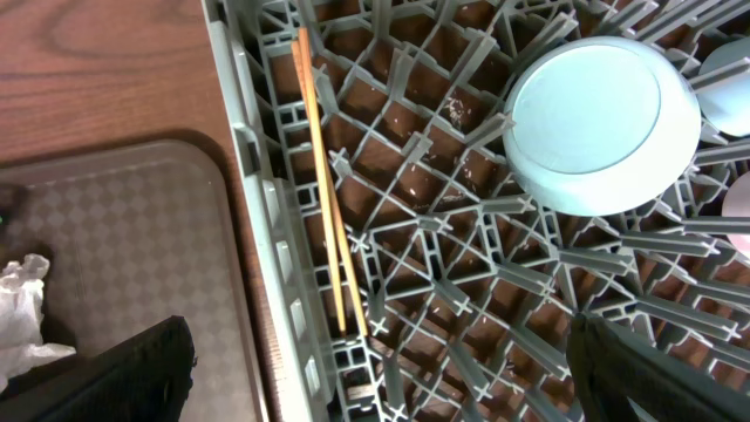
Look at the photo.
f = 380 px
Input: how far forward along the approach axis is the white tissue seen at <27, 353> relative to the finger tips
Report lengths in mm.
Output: about 153 mm
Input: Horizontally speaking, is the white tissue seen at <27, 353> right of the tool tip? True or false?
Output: false
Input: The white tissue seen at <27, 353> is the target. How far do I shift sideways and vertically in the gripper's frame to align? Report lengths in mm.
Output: left 277 mm, then down 160 mm
